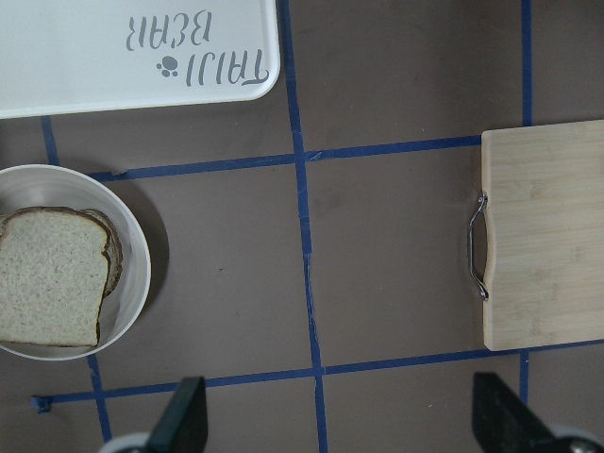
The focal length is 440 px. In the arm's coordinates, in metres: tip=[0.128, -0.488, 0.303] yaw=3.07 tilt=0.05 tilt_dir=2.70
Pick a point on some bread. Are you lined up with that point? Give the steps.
Bread: pixel (55, 266)
Spot straight below the gripper: (303, 244)
Gap right in the image ≈ -0.237 m
Gap up in the image ≈ -0.008 m
Image right, in the arm's axes = (cos(yaw), sin(yaw)) = (cos(3.07), sin(3.07)) = (-0.997, 0.072)
Image up, in the arm's axes = (-sin(yaw), cos(yaw)) = (-0.072, -0.997)
Move = gap right × image right + gap up × image up = -0.237 × (-0.997, 0.072) + (-0.008) × (-0.072, -0.997) = (0.237, -0.009) m
New position = tip + move = (0.128, -0.488) + (0.237, -0.009) = (0.365, -0.497) m
Length of the move = √(0.237² + (-0.009)²) = 0.237 m
Lined up (within 0.02 m)? 0.237 ≥ 0.02, so no
